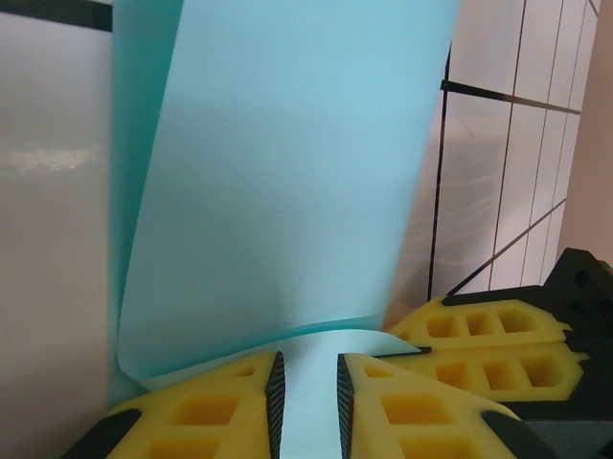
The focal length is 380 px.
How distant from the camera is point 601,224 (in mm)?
496

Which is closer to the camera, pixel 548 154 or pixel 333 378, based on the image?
pixel 333 378

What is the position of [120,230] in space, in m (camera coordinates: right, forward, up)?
(-0.032, 0.065, 0.000)

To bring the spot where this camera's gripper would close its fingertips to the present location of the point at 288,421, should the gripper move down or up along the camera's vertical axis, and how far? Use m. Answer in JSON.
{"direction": "down", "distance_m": 0.020}

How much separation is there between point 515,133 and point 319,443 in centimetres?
22.0

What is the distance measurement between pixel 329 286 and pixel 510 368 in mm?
59

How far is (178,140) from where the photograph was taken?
0.225 feet

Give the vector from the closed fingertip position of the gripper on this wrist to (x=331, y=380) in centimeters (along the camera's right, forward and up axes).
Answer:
(0.7, 2.5, -1.3)

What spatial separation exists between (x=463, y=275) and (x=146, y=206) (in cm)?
18.5

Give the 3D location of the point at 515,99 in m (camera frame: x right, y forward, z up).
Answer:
(0.128, 0.228, 0.080)

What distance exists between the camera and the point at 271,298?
0.093m

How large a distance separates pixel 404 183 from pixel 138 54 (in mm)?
96

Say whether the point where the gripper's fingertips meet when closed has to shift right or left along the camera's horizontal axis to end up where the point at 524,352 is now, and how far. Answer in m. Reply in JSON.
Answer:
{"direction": "right", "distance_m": 0.066}

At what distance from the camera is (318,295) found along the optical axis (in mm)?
107

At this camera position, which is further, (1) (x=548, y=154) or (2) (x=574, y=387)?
(1) (x=548, y=154)

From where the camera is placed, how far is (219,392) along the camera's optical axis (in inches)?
2.79

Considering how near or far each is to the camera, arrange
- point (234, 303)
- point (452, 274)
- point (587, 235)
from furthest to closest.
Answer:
point (587, 235) > point (452, 274) > point (234, 303)

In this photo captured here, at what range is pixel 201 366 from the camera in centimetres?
8.0

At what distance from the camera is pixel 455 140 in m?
0.168

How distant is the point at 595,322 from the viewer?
123 millimetres

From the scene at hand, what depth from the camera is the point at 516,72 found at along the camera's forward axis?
22.0 cm

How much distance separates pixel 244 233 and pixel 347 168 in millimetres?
39

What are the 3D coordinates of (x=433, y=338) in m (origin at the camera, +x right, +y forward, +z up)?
(0.044, 0.128, -0.036)

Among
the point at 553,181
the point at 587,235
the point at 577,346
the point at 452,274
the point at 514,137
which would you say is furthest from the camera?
the point at 587,235

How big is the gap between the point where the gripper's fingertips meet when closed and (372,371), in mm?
19

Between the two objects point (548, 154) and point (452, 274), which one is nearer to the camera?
point (452, 274)

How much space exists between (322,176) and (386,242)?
0.043m
